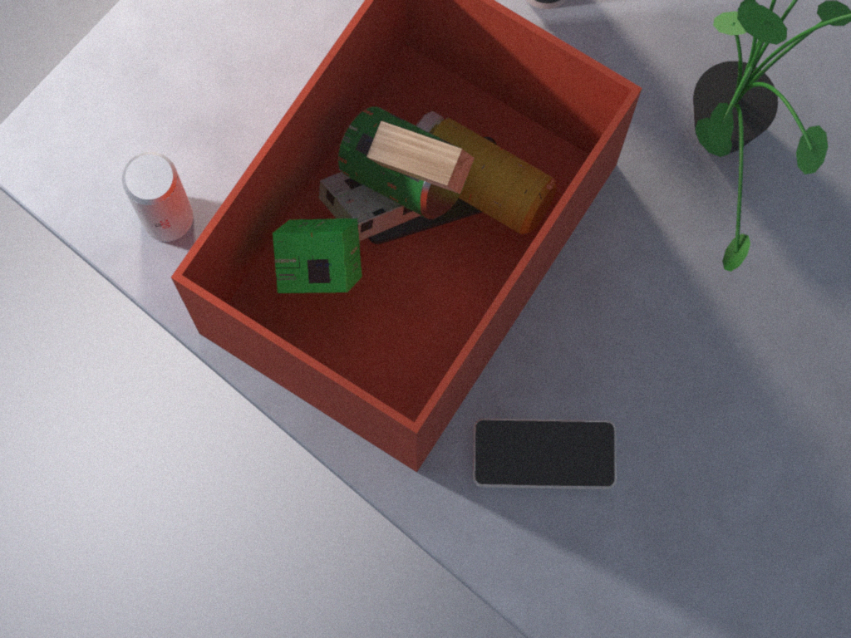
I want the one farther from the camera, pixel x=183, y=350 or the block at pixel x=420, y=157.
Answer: Pixel x=183, y=350
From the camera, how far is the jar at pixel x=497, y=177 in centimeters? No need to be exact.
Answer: 178 cm
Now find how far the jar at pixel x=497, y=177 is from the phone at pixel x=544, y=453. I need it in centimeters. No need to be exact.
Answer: 28 cm
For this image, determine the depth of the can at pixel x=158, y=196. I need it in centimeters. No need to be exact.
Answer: 173 cm
